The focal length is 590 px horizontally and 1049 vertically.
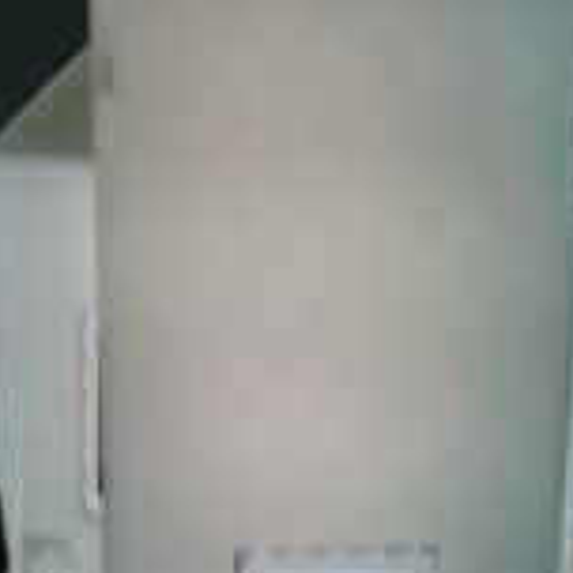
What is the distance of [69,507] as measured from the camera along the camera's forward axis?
0.363 feet

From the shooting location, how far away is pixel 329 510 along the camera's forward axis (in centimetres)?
7.6

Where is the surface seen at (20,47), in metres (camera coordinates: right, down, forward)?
(-0.105, -0.053, 0.230)

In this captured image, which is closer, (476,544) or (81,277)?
(476,544)

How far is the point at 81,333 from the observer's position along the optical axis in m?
0.105

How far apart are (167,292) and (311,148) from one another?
0.020 metres

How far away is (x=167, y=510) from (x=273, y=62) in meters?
0.035

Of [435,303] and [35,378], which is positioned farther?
[35,378]

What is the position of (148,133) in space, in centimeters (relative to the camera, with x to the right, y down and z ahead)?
(-1.5, -1.0, 6.6)

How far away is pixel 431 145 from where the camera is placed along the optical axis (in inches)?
2.71

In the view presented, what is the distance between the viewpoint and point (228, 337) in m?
0.072

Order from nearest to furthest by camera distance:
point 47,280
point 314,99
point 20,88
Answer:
1. point 314,99
2. point 47,280
3. point 20,88

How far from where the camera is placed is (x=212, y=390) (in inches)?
2.90

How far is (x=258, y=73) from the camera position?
0.215ft

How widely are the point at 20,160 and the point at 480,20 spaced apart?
7.4cm

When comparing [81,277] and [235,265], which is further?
[81,277]

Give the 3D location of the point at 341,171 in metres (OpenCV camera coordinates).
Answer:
(0.006, -0.008, 0.069)

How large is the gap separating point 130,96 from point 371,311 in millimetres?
31

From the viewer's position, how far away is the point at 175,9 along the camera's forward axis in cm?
6.3

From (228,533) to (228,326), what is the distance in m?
0.016

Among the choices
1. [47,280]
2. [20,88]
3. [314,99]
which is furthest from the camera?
[20,88]

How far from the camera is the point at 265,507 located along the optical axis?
0.077 metres
